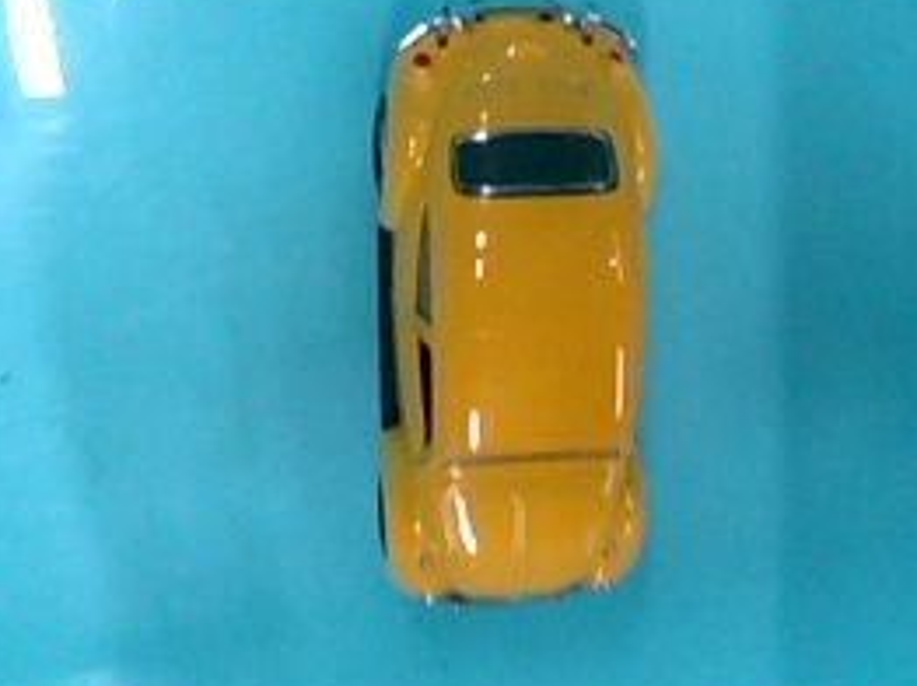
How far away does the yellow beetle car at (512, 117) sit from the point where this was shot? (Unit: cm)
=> 20.1 centimeters
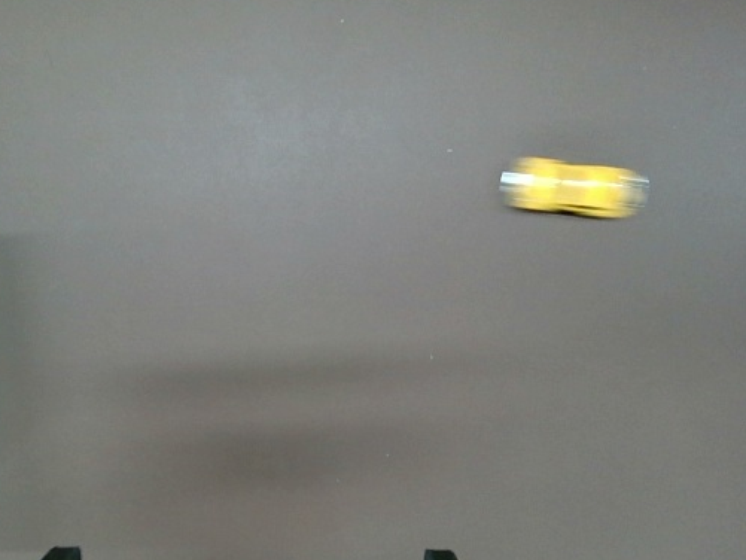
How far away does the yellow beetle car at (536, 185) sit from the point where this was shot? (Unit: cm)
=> 53.7 centimeters
